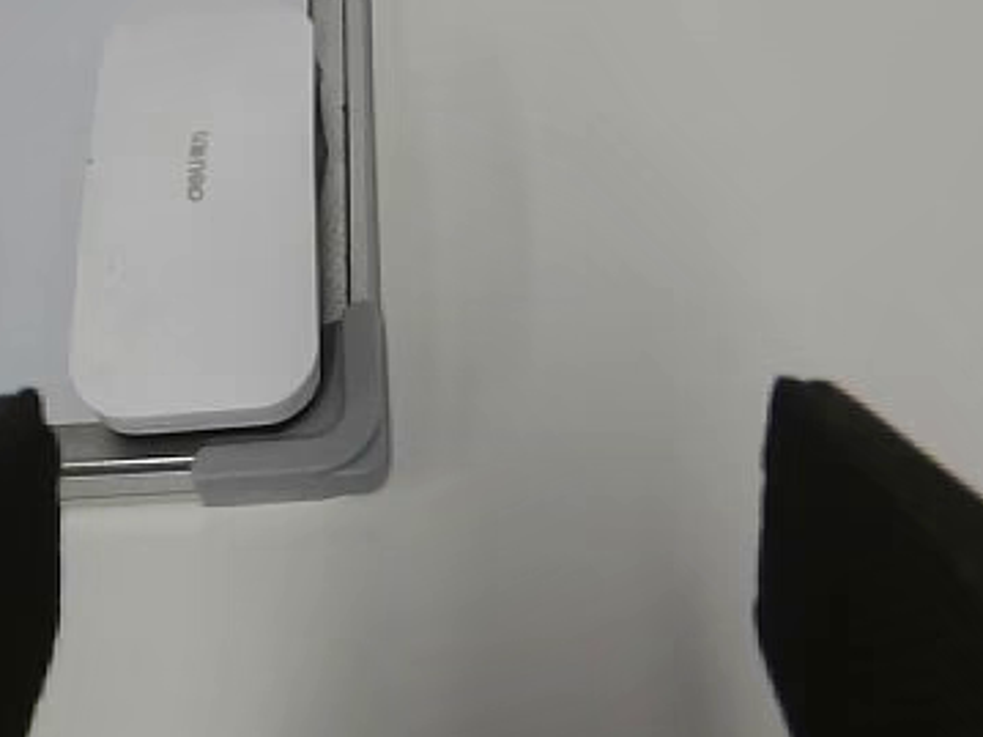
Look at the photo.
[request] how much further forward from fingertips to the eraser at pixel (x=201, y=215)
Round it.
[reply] ~22cm
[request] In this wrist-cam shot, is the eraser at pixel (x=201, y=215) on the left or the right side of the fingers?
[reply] left
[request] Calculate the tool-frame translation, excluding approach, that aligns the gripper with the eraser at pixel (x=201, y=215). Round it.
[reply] left 5cm, then down 8cm
